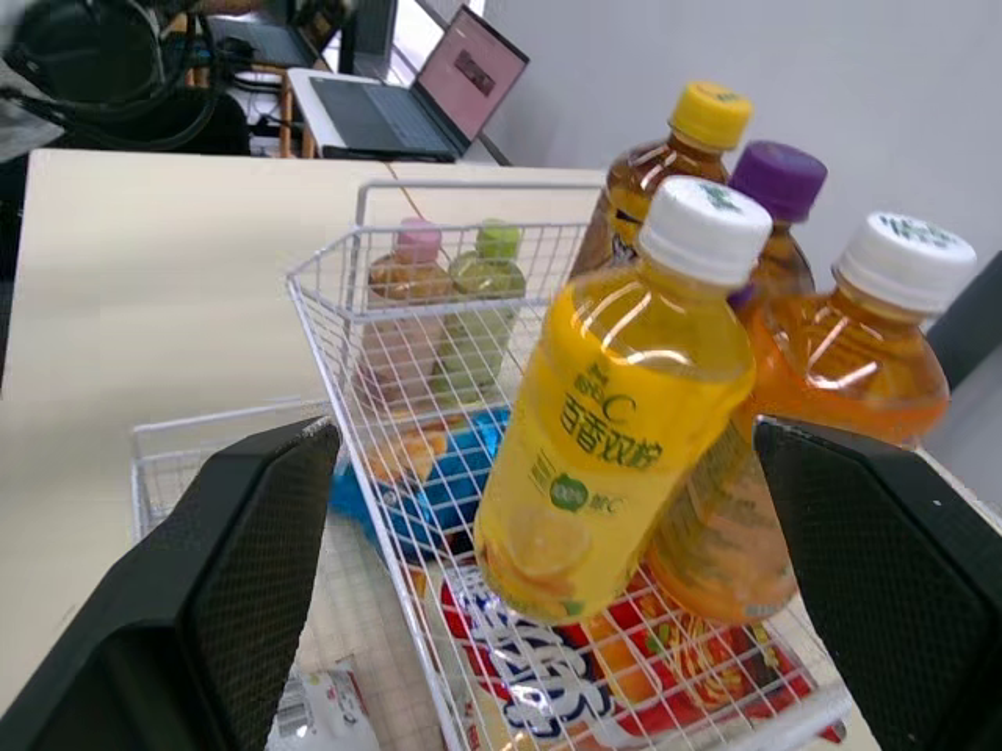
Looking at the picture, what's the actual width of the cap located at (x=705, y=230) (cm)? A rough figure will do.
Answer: 3 cm.
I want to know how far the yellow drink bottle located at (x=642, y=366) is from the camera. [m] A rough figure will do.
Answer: 0.17 m.
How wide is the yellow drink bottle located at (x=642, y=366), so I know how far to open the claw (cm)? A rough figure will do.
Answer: 6 cm.
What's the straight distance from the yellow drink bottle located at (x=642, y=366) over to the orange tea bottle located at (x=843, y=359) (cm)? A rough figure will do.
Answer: 7 cm.
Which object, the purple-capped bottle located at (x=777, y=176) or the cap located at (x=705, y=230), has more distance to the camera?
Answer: The purple-capped bottle.
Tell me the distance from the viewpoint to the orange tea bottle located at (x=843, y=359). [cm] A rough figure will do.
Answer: 18 cm.
